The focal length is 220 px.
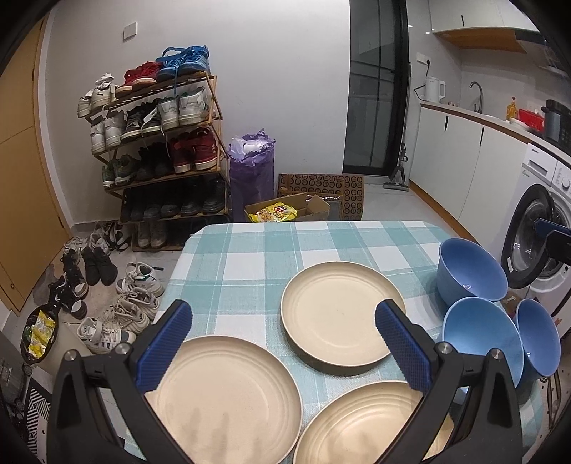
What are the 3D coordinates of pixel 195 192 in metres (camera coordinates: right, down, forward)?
(-0.456, -0.228, 1.043)

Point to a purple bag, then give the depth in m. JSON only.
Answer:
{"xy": [252, 168], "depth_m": 0.825}

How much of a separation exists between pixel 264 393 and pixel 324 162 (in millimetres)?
1147

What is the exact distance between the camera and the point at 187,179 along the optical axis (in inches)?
42.93

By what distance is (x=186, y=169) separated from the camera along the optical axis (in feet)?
2.839

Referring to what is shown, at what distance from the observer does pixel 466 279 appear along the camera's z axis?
334 mm

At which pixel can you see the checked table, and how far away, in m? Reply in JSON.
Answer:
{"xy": [250, 257], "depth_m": 0.433}

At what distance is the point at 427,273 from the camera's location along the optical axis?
1.274 ft

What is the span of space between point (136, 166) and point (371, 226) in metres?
1.062

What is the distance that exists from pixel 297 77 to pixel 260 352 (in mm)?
1126

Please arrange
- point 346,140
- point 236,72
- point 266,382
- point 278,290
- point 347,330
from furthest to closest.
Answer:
point 346,140 → point 236,72 → point 278,290 → point 347,330 → point 266,382

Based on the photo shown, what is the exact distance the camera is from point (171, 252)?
1.111 metres

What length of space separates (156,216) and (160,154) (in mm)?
307

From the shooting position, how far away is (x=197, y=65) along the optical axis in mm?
599

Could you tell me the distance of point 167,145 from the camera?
826 millimetres

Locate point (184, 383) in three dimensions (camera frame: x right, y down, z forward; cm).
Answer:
(-12.9, 19.0, 21.5)

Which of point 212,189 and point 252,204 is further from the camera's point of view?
point 212,189

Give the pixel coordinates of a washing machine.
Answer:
[523, 241]

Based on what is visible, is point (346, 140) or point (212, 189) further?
point (346, 140)

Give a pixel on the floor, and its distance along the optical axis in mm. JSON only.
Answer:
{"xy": [107, 293], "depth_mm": 826}

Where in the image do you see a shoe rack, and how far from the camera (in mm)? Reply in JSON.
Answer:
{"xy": [157, 150], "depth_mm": 874}

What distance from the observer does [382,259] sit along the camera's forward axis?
1.408ft
